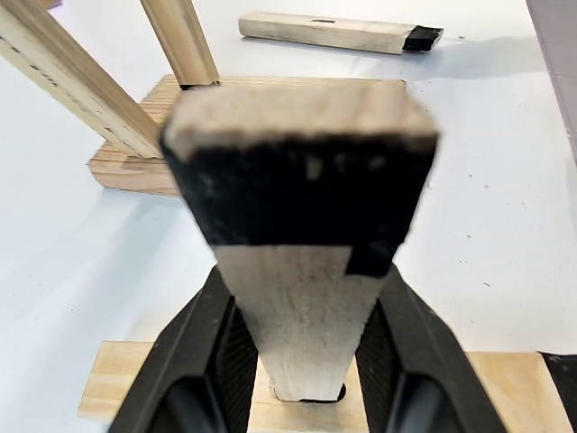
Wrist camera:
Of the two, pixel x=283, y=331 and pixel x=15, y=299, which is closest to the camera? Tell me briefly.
Of pixel x=15, y=299 and pixel x=283, y=331, the one nearer the lens is pixel x=283, y=331.
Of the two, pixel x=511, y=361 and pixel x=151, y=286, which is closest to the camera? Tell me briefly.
Of pixel x=151, y=286 and pixel x=511, y=361, the one nearer the lens is pixel x=511, y=361.
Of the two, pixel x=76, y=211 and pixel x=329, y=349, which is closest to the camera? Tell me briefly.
Of pixel x=329, y=349 and pixel x=76, y=211, the one nearer the lens is pixel x=329, y=349.
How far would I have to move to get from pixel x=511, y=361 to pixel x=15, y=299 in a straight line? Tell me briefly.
The segment joining pixel x=511, y=361 and pixel x=15, y=299 has a length of 27.5 centimeters.
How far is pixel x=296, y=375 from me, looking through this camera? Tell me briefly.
The distance from the camera to pixel x=296, y=375 is 8.7 centimeters.
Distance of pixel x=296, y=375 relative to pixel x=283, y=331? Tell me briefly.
Taking depth into account, pixel x=283, y=331 and pixel x=296, y=375 are 3.1 centimeters apart.
